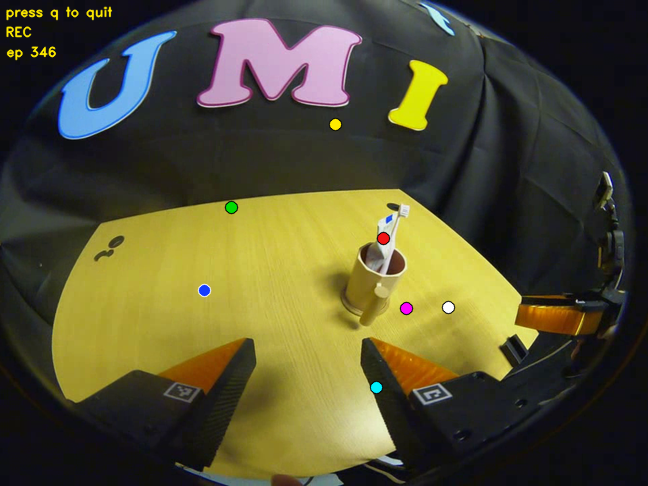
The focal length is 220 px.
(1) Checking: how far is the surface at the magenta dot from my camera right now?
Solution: 0.356 metres
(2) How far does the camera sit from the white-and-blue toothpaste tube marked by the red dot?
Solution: 0.291 metres
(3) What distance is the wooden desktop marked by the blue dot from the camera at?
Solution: 0.329 metres
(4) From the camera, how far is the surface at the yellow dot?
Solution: 0.498 metres
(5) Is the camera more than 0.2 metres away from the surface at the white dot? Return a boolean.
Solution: true
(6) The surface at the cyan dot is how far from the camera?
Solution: 0.092 metres
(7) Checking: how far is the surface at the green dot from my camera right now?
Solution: 0.558 metres
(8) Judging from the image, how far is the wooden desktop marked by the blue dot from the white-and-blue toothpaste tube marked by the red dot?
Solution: 0.309 metres
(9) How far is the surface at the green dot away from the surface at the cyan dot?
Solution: 0.584 metres
